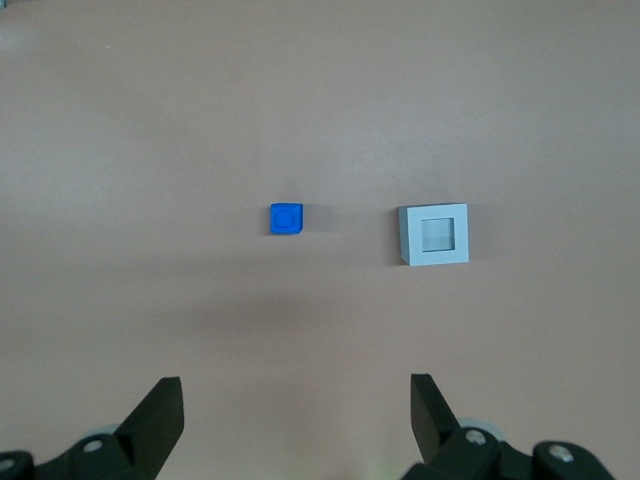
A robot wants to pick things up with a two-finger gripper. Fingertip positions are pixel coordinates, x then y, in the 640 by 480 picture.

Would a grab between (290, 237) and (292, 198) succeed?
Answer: Yes

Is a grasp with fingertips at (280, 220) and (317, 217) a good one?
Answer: No

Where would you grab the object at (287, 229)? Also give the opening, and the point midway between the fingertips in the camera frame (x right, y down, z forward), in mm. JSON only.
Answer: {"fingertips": [[267, 217], [307, 217]], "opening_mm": 66, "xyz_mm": [-60, -37, 624]}

